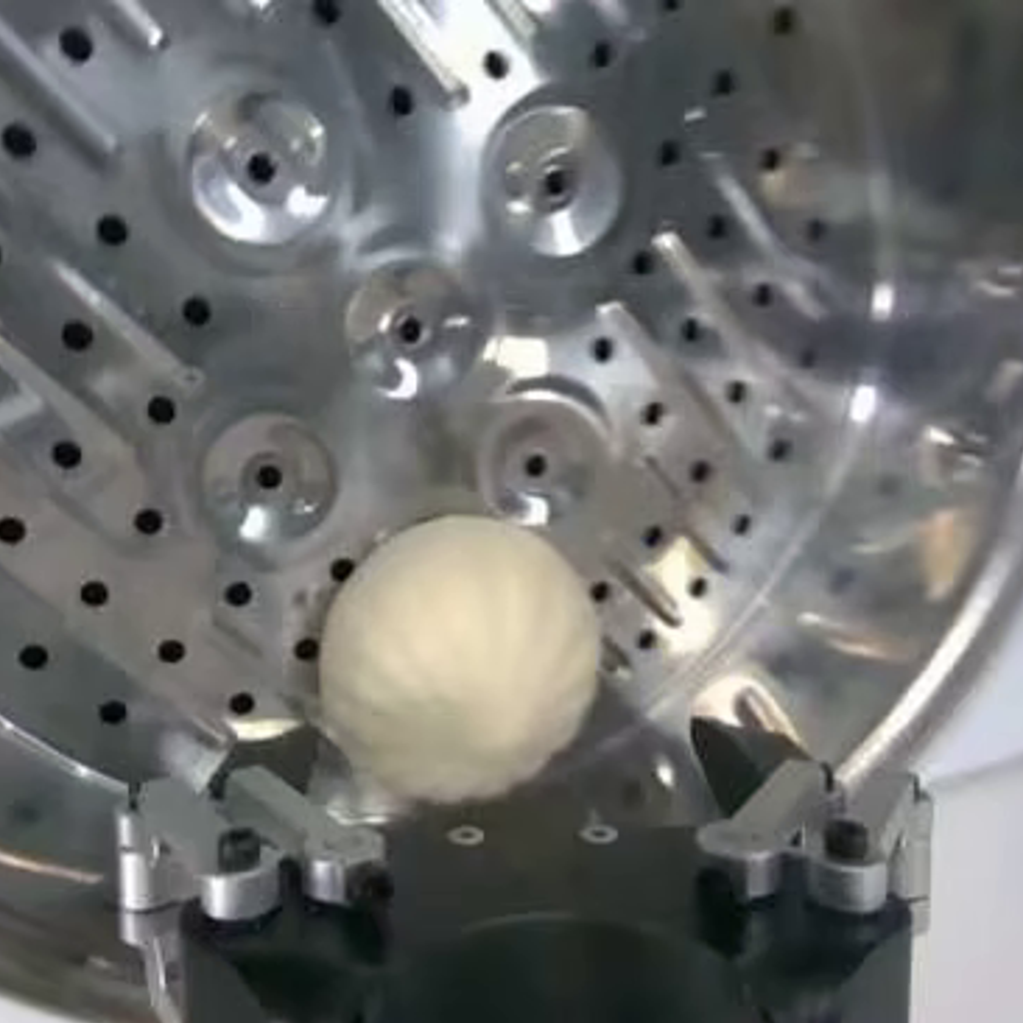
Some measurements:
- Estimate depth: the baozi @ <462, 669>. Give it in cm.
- I'd say 22.1 cm.
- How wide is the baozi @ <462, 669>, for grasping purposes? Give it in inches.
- Approximately 3.1 in.
